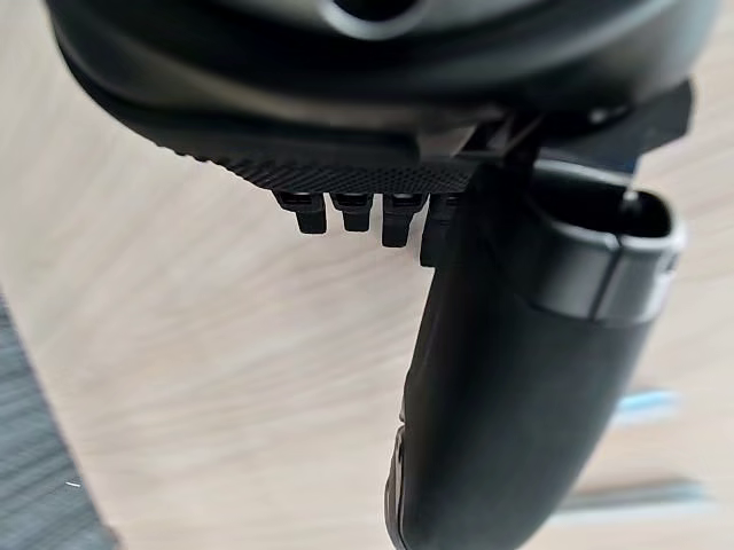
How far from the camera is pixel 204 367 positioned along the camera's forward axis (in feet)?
1.070

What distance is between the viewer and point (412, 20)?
40mm

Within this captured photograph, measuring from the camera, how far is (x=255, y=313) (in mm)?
281

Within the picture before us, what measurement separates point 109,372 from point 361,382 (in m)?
0.338

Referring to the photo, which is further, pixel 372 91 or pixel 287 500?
pixel 287 500

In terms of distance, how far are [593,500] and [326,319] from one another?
0.201 m

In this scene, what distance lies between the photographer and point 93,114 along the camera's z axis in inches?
12.03

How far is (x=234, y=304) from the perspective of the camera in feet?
0.946

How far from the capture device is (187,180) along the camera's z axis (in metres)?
0.274

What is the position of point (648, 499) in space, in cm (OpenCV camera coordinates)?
(14.7, 11.4, 18.9)

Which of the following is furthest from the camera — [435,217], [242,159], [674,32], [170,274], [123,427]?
[123,427]

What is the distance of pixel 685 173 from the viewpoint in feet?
0.489

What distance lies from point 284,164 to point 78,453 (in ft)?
2.180

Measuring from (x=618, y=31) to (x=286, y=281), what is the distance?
0.799 ft

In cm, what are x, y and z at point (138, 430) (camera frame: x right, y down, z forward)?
(-28.8, 16.3, 40.5)

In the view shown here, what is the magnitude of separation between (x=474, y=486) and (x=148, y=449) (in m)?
0.483

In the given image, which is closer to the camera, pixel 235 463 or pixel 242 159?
pixel 242 159

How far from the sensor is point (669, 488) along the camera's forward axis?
7.23 inches

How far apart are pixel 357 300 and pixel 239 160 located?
0.173 metres

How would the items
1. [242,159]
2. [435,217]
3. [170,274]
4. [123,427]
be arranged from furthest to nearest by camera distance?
[123,427], [170,274], [435,217], [242,159]

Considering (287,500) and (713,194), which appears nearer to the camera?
(713,194)

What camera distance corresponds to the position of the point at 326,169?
6.8cm

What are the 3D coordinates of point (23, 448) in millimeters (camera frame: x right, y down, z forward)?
(-516, 225, 481)
